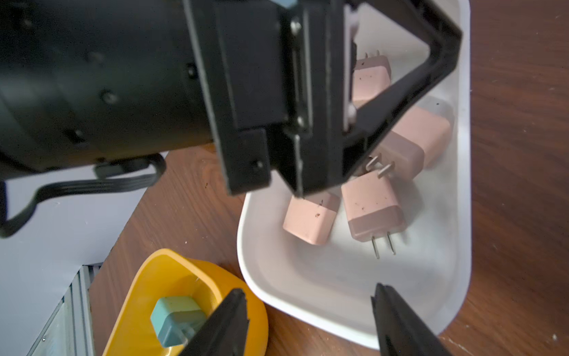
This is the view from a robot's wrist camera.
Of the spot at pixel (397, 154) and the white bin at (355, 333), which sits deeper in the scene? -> The spot at pixel (397, 154)
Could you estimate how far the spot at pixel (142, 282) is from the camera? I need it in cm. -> 26.4 cm
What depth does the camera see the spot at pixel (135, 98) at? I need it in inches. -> 2.8 in
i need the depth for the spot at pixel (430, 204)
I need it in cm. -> 17.7 cm
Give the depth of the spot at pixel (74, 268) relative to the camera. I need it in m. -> 0.538 m
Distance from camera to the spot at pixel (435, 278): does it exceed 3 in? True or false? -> True
